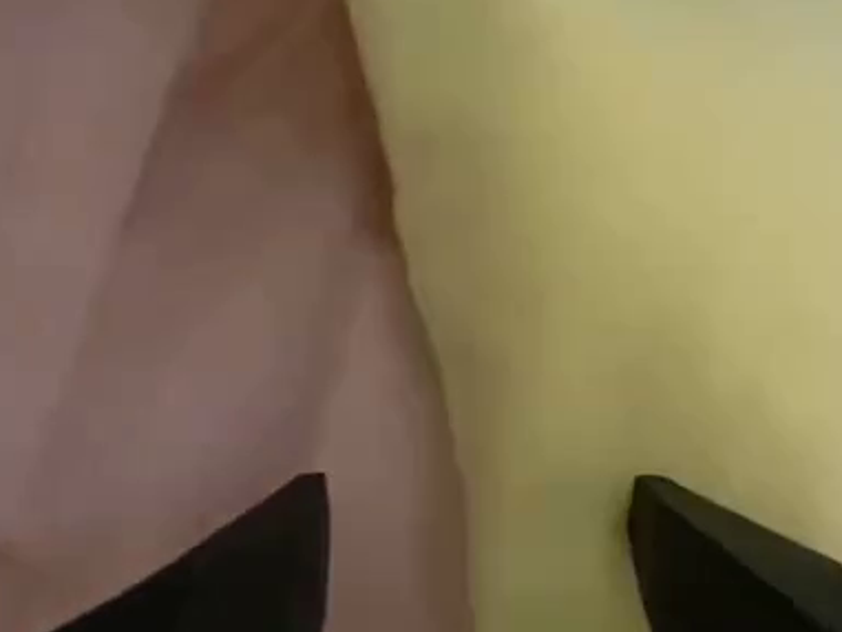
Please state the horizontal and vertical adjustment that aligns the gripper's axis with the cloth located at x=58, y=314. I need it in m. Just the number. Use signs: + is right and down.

[-0.080, -0.019]

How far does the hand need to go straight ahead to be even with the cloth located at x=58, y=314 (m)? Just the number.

0.041

